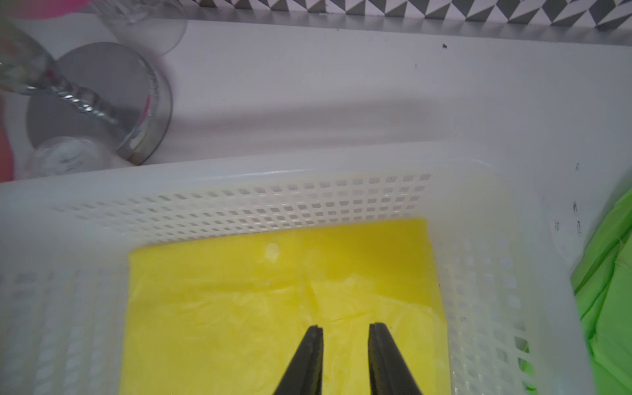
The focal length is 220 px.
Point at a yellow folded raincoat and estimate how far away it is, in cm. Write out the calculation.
Pixel: (239, 307)
Endpoints: (127, 306), (442, 306)
Apparent size = 442 − 127 = 315 px
Physical size ≈ 28.6 cm
Depth = focal length × physical size ÷ apparent size = 220 × 28.6 ÷ 315 = 20.0 cm
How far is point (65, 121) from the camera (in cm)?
23.2
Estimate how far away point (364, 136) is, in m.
0.249
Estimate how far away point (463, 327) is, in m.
0.184
